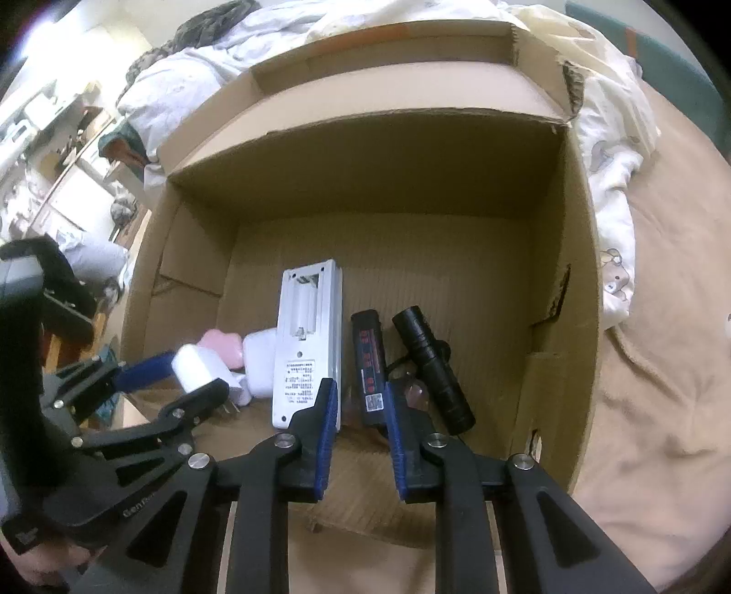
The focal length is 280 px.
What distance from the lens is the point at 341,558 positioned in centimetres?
15.0

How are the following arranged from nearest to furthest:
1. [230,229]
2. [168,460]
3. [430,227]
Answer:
1. [168,460]
2. [430,227]
3. [230,229]

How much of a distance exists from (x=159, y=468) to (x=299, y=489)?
0.073m

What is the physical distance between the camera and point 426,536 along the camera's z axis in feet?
0.272

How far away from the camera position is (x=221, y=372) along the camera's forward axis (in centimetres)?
18.3

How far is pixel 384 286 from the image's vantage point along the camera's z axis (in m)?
0.206

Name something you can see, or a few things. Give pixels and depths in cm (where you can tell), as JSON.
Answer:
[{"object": "black flashlight", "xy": [429, 360], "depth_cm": 16.9}, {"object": "white remote", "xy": [310, 329], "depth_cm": 19.2}, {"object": "open cardboard box", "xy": [365, 173], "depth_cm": 16.3}, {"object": "white charger", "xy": [197, 365], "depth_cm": 16.6}, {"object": "black battery", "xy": [368, 360], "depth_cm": 18.0}, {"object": "beige blanket", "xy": [662, 411]}]

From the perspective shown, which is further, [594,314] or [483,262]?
[483,262]

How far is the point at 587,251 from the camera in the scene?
0.264 feet

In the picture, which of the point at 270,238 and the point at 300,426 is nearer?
the point at 300,426

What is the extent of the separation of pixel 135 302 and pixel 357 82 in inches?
9.58

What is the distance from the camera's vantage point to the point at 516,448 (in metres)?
0.141

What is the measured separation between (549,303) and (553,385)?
4.5 centimetres

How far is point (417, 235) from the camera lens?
0.203 metres

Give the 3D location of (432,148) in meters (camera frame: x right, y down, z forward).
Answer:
(0.037, -0.089, 0.127)

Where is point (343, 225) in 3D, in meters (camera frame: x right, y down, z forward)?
(-0.017, -0.077, 0.226)

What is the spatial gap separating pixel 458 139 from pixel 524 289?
0.110 meters

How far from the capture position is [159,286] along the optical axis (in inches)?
7.46
